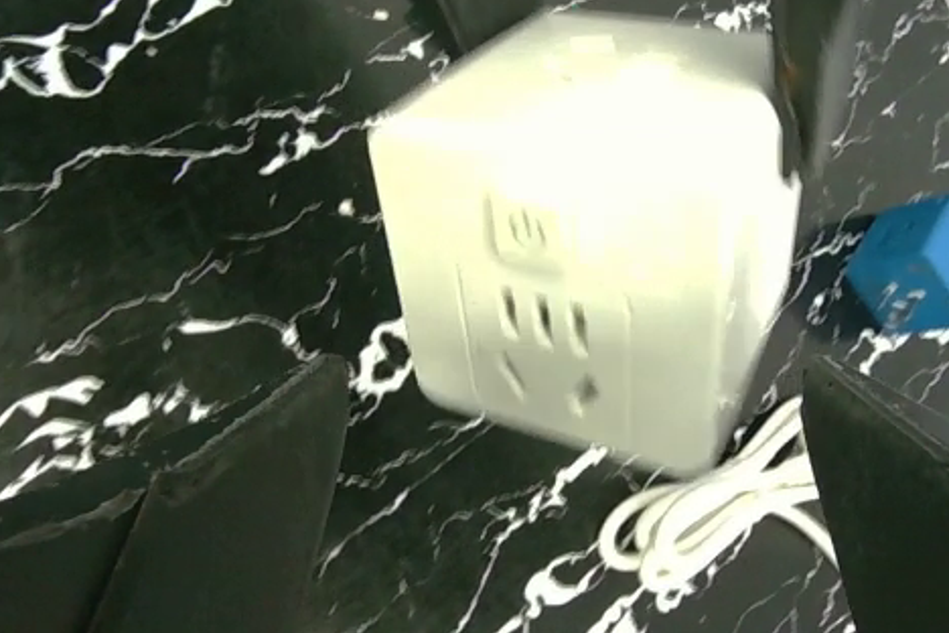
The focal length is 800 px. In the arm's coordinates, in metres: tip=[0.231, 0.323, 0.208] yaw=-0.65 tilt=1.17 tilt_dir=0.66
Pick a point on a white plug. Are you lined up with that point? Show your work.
White plug: at (587, 201)
Spot straight below the gripper: (570, 375)
Gap right in the image: about -0.019 m (as if seen from straight overhead; perspective puts the point's pixel right of the landing spot)
Gap up in the image: about 0.021 m
Image right, in the arm's axes = (cos(yaw), sin(yaw)) = (cos(-0.65), sin(-0.65)) = (0.796, -0.605)
Image up, in the arm's axes = (-sin(yaw), cos(yaw)) = (0.605, 0.796)
Move = gap right * image right + gap up * image up = -0.019 * (0.796, -0.605) + 0.021 * (0.605, 0.796) = (-0.002, 0.028) m
New position = tip + move = (0.231, 0.323) + (-0.002, 0.028) = (0.229, 0.351) m
Length of the move = sqrt((-0.002)^2 + 0.028^2) = 0.028 m
Lined up (within 0.02 m)? 0.028 >= 0.02, so no
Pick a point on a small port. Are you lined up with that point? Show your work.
Small port: at (505, 364)
Spot straight below the gripper: (570, 375)
Gap right in the image: about -0.015 m
Gap up in the image: about 0.001 m
Image right, in the arm's axes = (cos(yaw), sin(yaw)) = (cos(-0.65), sin(-0.65)) = (0.796, -0.605)
Image up, in the arm's axes = (-sin(yaw), cos(yaw)) = (0.605, 0.796)
Move = gap right * image right + gap up * image up = -0.015 * (0.796, -0.605) + 0.001 * (0.605, 0.796) = (-0.011, 0.010) m
New position = tip + move = (0.231, 0.323) + (-0.011, 0.010) = (0.220, 0.333) m
Length of the move = sqrt((-0.011)^2 + 0.010^2) = 0.015 m
Lined up (within 0.02 m)? 0.015 < 0.02, so yes
